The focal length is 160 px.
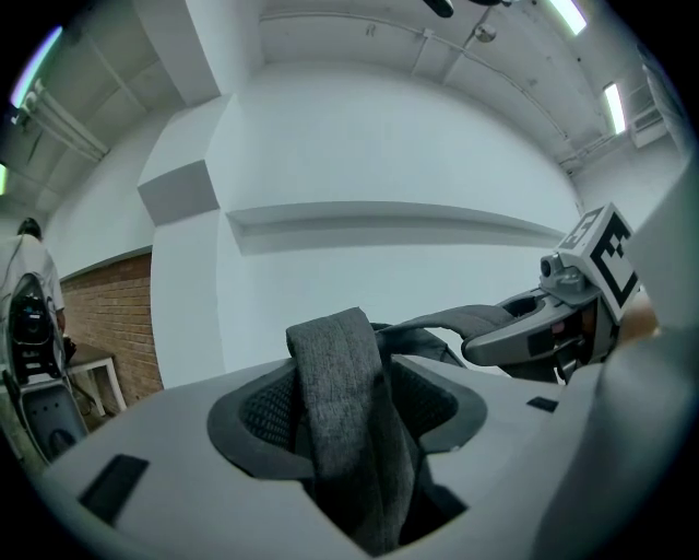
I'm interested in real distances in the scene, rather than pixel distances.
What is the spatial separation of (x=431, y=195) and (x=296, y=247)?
75.2 centimetres

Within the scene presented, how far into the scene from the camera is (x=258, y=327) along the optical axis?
728mm

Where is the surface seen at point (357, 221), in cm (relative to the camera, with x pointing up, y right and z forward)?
(29.8, 4.1, 83.6)

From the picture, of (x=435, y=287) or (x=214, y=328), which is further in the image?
(x=435, y=287)

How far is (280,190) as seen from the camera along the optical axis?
66.0 centimetres

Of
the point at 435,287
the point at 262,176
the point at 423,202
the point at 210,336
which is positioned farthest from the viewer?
the point at 435,287

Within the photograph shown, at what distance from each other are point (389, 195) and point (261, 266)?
70.6 cm

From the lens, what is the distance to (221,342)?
1.790 feet

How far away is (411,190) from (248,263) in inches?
35.04

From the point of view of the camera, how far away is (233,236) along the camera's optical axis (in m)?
0.681

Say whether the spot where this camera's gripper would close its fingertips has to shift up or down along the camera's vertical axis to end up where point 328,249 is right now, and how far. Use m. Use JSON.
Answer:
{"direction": "up", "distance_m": 0.194}

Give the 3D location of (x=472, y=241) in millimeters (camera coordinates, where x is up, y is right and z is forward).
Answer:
(246, 809, 934)

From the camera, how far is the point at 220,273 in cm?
58.7

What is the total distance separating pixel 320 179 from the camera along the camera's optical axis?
69.1 centimetres

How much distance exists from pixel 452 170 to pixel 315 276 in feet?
3.426

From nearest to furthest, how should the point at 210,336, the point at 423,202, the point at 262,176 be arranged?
the point at 210,336 < the point at 262,176 < the point at 423,202

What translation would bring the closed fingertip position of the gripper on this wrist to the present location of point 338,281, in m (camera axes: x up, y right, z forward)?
(0.038, -0.065, 0.685)

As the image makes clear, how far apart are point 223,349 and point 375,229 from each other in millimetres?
901

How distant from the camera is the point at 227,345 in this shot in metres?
0.583

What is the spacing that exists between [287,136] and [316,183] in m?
0.382

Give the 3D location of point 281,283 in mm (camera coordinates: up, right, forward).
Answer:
(-26, -329, 760)

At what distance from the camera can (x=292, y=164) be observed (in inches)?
26.88

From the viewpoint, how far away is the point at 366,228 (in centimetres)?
83.9

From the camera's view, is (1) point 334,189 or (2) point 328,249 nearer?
(1) point 334,189

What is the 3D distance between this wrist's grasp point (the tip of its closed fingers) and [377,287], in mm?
719

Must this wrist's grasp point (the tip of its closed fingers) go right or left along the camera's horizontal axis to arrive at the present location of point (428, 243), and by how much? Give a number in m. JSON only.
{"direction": "right", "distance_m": 0.442}
